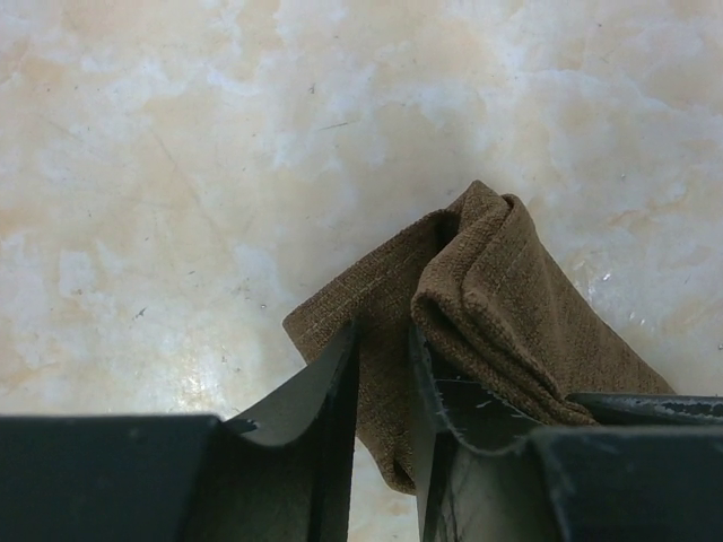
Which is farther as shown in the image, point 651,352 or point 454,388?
point 651,352

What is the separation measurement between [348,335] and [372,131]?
0.081 m

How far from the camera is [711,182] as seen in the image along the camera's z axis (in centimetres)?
16.8

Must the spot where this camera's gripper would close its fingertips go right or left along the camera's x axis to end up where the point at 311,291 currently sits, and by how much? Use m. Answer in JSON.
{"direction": "left", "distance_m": 0.025}

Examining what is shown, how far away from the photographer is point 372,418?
145 mm

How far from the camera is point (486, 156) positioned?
174mm

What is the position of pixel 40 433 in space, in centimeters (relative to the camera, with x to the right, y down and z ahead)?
(-2.2, 1.1, 3.4)

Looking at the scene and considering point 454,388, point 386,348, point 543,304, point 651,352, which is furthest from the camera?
point 651,352

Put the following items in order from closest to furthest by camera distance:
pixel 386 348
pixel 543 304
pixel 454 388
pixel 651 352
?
1. pixel 454 388
2. pixel 543 304
3. pixel 386 348
4. pixel 651 352

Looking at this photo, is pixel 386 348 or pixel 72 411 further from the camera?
pixel 72 411

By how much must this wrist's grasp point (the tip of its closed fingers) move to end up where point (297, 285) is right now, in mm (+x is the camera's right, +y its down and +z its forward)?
(-30, -14, 27)

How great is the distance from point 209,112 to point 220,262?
55mm

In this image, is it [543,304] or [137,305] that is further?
[137,305]

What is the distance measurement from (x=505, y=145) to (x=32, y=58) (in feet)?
0.585

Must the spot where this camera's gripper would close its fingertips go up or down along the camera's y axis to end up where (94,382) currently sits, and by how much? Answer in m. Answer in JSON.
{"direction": "down", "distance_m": 0.021}

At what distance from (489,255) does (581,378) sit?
1.89 inches

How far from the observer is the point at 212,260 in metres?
0.178

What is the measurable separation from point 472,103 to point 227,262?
0.346 feet

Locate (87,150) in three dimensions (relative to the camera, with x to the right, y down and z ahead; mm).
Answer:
(-101, -44, 183)

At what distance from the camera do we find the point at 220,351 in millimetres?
176

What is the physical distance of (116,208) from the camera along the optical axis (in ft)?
0.595

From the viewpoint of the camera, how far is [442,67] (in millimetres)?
176

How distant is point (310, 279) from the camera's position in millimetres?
176

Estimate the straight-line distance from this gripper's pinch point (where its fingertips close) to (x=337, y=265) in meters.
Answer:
0.037

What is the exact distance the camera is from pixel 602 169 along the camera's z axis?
17.1cm

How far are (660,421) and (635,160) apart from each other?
12.0 cm

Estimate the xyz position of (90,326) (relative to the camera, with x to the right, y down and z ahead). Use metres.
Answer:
(-0.098, 0.020, 0.180)
